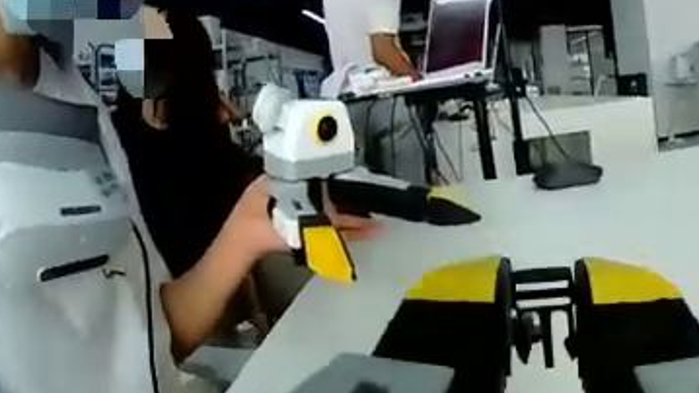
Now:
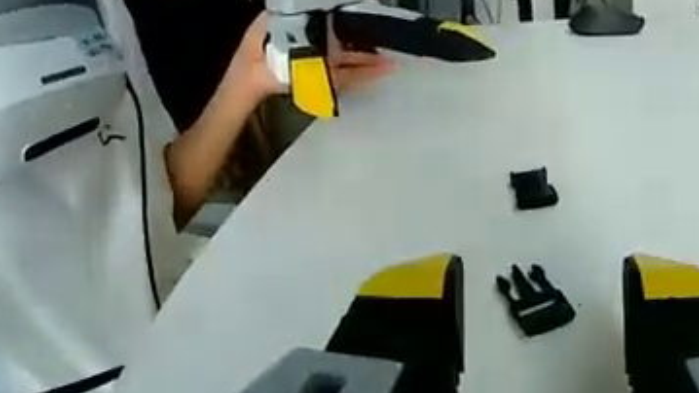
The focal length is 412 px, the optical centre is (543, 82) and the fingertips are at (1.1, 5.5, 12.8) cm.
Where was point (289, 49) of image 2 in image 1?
[297, 216]
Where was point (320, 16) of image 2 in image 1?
[317, 183]
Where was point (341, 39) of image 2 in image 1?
[336, 204]
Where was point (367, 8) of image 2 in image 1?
[359, 177]
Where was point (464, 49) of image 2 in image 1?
[451, 214]
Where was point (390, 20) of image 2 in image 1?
[382, 188]
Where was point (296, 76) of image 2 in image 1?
[310, 243]
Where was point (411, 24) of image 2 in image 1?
[402, 192]
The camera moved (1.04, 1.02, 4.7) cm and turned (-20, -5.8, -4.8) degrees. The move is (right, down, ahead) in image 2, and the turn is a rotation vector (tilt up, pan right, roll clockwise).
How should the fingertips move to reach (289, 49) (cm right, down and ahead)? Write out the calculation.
Match in image 1: (297, 216)
Lens distortion: too large to triangulate
Depth by eye ≈ 22.3 cm
Right of the camera ≈ -16.0 cm
Down from the camera ≈ -2.1 cm
Offset = (right, down, depth) - fingertips = (-16.0, -2.1, 22.3) - (1.1, 5.5, 12.8) = (-17.1, -7.6, 9.5) cm
Between the fingers? no
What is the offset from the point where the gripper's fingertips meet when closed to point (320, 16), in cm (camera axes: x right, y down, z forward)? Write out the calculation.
Match in image 1: (317, 183)
Lens distortion: too large to triangulate
Depth by eye ≈ 28.8 cm
Right of the camera ≈ -17.6 cm
Down from the camera ≈ -5.2 cm
Offset = (right, down, depth) - fingertips = (-17.6, -5.2, 28.8) - (1.1, 5.5, 12.8) = (-18.7, -10.7, 16.0) cm
Between the fingers? no
